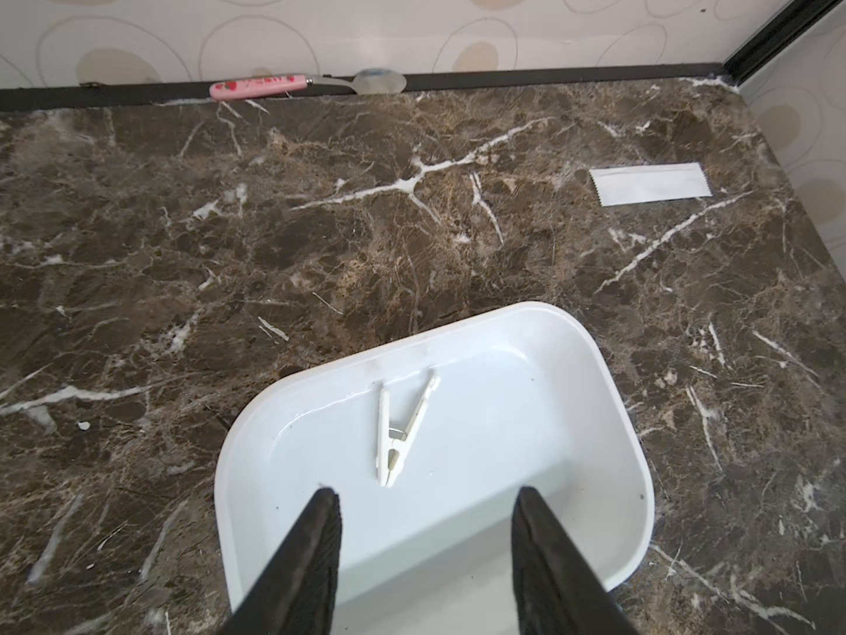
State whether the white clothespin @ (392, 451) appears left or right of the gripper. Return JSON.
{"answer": "left"}
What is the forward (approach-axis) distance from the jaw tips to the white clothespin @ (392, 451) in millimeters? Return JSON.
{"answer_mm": 131}
